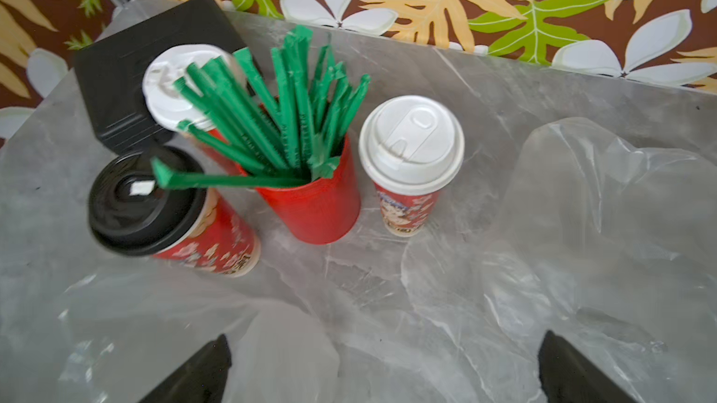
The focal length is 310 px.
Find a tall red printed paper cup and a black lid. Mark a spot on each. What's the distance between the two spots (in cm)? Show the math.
Tall red printed paper cup: at (412, 135), depth ≈ 25.6 cm
Black lid: at (136, 224), depth ≈ 23.0 cm
Difference across the image ≈ 21.6 cm
Depth difference = 25.6 - 23.0 = 2.6 cm
Straight-line distance = √(difference across the image² + depth difference²) = √(21.6² + 2.6²) = 21.8 cm
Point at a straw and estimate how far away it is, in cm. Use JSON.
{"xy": [242, 55], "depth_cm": 28.1}
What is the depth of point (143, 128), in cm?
43.6
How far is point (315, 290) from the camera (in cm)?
38.1
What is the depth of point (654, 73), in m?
0.51
